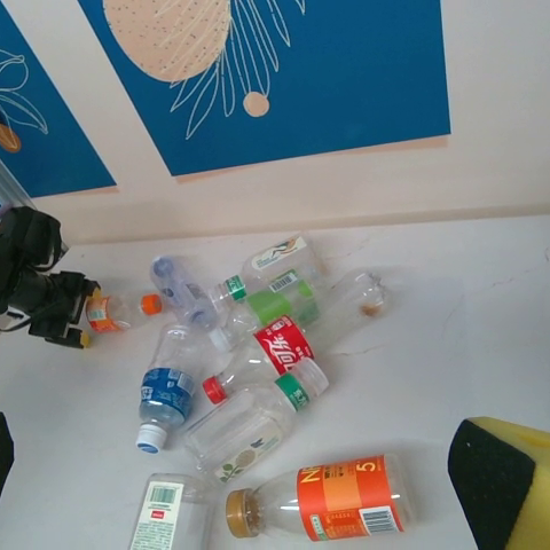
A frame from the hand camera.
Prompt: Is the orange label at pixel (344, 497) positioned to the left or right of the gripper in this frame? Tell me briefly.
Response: right

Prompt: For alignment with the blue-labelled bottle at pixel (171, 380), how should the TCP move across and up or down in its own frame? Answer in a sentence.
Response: The alignment correction needed for the blue-labelled bottle at pixel (171, 380) in gripper coordinates is 2.6 in to the left and 10.8 in down.

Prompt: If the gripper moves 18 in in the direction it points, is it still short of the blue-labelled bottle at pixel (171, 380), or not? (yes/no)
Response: no

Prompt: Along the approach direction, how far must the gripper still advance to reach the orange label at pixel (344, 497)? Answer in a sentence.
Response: I'd say 6.8 in.

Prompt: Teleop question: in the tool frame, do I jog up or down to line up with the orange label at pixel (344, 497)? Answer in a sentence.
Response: For pointing at the orange label at pixel (344, 497), the required vertical shift in the gripper's own frame is down.

